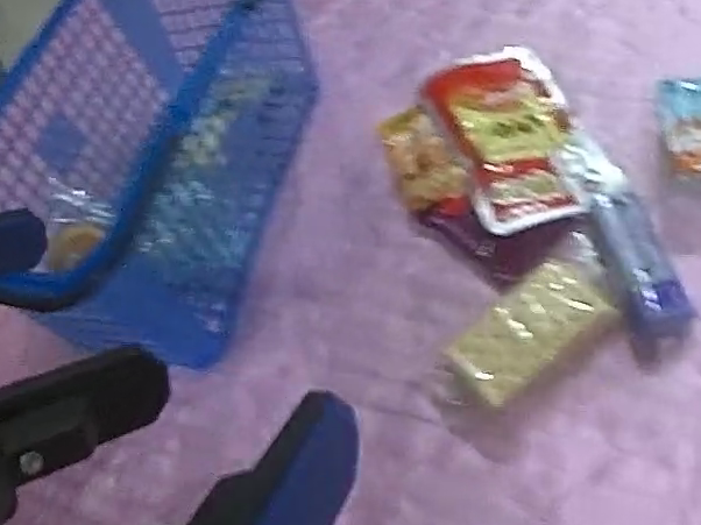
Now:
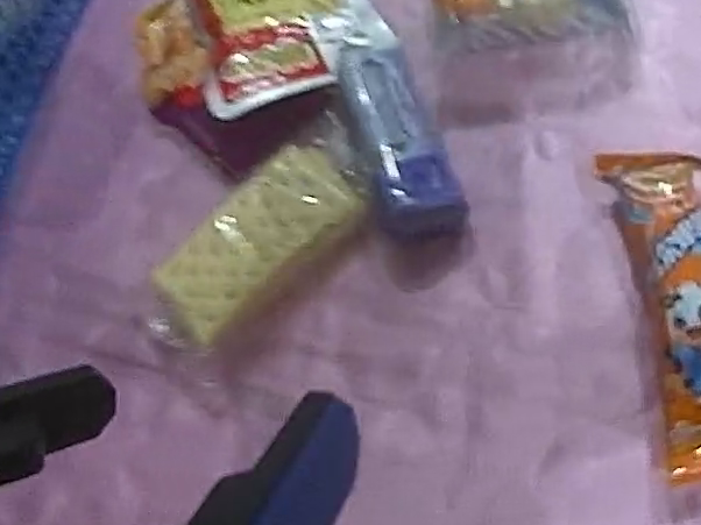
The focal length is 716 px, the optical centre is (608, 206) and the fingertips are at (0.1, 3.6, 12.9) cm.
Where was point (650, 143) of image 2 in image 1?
out of view
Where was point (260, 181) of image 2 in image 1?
[531, 286]
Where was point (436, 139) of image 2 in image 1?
[670, 265]
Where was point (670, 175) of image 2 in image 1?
out of view
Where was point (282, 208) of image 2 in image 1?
[555, 310]
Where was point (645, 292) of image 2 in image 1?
out of view
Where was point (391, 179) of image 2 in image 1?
[647, 296]
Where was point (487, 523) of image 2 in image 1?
out of view
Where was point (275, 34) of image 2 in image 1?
[529, 166]
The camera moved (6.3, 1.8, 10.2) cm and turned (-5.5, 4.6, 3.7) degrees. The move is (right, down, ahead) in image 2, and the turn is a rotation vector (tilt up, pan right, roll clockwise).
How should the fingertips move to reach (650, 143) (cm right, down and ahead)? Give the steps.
In image 1: out of view, so can't triangulate
Depth by eye ≈ 25.6 cm
Right of the camera = (x − centre x) × depth ÷ focal length = (650 − 608) × 25.6 ÷ 716 = 1.5 cm
Down from the camera = (y − centre y) × depth ÷ focal length = (143 − 206) × 25.6 ÷ 716 = -2.3 cm
From the fingertips = (right, down, depth) − fingertips = (1.5, -2.3, 25.6) − (0.1, 3.6, 12.9) = (1.4, -5.9, 12.7) cm
Between the fingers? no
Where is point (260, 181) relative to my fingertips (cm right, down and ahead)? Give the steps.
In image 1: (531, 286)
Lens distortion: too large to triangulate
Depth by eye ≈ 23.6 cm
Right of the camera ≈ -12.6 cm
Down from the camera ≈ -0.9 cm
From the fingertips = (right, down, depth) − fingertips = (-12.6, -0.9, 23.6) − (0.1, 3.6, 12.9) = (-12.7, -4.5, 10.7) cm
Between the fingers? no
